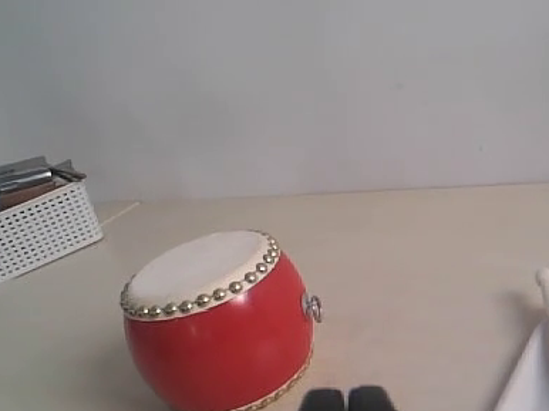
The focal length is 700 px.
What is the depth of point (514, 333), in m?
0.514
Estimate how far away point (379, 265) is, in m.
0.686
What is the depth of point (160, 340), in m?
0.487
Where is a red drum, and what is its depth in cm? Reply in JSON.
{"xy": [221, 312], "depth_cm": 47.6}
